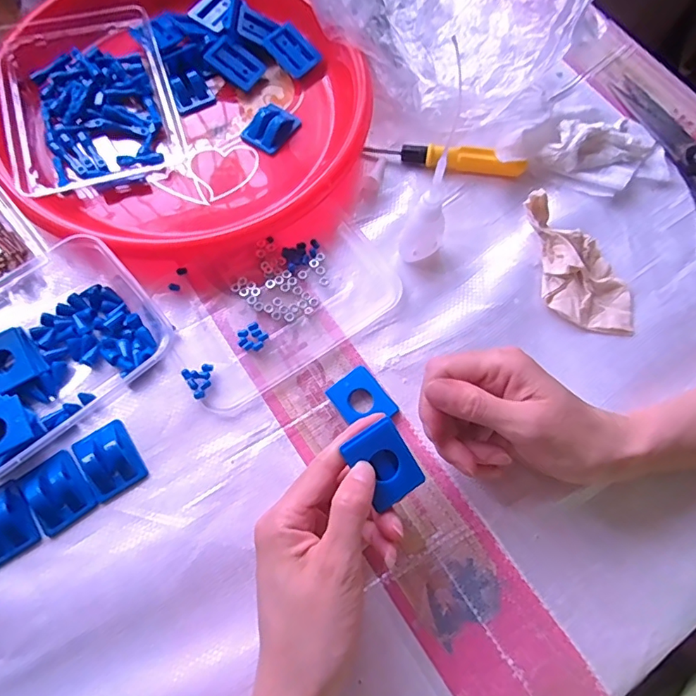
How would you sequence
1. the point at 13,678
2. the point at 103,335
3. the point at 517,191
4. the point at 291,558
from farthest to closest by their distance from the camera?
the point at 517,191 > the point at 103,335 > the point at 13,678 > the point at 291,558

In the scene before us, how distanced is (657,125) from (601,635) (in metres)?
0.411

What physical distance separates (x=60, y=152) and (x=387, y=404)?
1.083 ft

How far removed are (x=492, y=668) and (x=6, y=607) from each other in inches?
11.33

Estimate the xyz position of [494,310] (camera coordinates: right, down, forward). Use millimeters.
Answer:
(109, -28, 372)

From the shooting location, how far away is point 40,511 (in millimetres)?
309

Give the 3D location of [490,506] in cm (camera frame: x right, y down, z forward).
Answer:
(9.2, 10.3, 32.4)

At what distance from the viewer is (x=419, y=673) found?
0.958 ft

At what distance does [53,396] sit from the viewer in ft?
1.125

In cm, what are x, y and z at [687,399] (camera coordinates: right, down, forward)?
(20.4, 3.1, 30.1)

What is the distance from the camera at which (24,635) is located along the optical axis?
0.291 meters

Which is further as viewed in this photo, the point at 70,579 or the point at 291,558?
the point at 70,579

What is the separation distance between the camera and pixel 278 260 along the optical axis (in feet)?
1.245

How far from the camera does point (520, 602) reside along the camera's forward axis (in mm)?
304

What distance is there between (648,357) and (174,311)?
345mm

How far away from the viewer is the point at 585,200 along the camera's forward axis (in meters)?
0.407

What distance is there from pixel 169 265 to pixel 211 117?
0.846ft

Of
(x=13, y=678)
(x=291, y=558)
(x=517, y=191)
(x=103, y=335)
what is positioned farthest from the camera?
(x=517, y=191)

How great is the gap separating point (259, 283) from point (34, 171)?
0.613ft

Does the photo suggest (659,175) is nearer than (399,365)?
No

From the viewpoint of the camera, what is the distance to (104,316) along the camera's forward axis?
1.173 feet

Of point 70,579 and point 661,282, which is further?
point 661,282

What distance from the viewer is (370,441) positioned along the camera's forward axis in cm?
28.0
